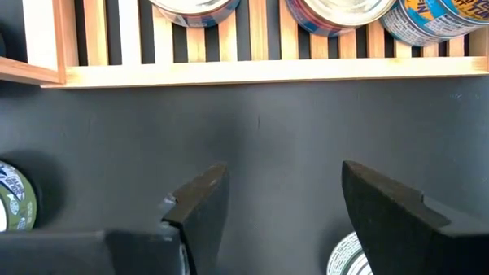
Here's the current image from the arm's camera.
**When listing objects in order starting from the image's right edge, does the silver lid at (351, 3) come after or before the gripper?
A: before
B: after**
A

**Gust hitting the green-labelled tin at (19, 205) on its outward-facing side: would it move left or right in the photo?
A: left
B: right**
B

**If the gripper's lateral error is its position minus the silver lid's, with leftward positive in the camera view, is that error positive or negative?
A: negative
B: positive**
B

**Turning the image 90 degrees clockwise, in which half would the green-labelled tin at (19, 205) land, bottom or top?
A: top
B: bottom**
A

